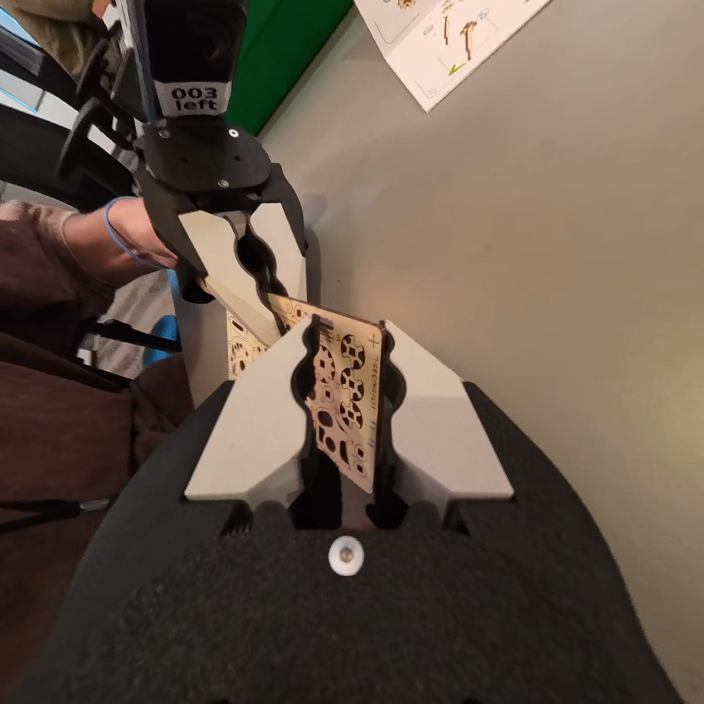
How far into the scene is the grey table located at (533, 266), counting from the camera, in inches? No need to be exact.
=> Estimated at 6 inches.
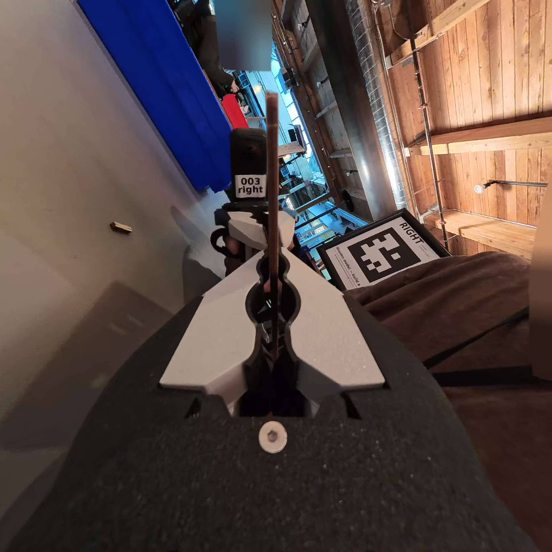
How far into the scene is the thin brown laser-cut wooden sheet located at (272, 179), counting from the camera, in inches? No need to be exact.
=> Estimated at 4 inches.
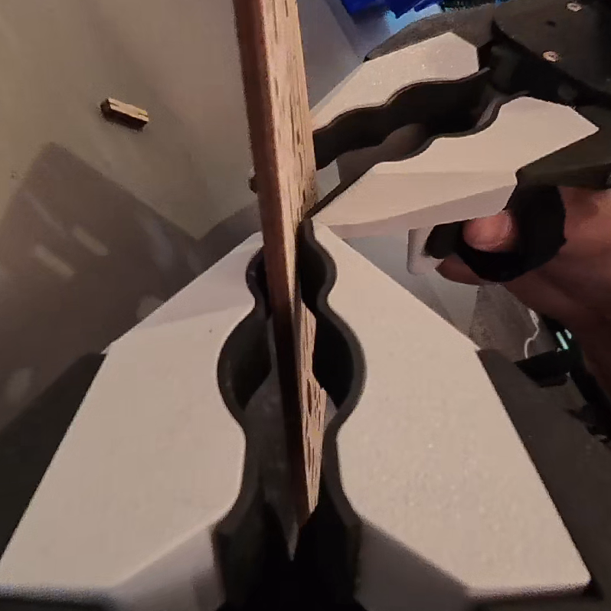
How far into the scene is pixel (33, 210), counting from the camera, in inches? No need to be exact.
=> Estimated at 6 inches.
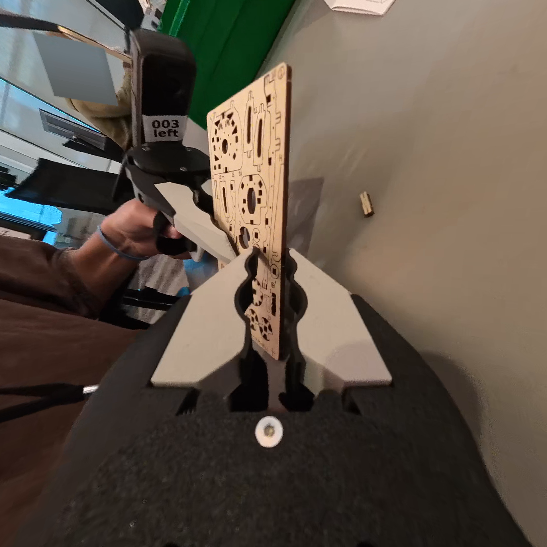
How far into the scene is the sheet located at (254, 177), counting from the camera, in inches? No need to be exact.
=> Estimated at 5 inches.
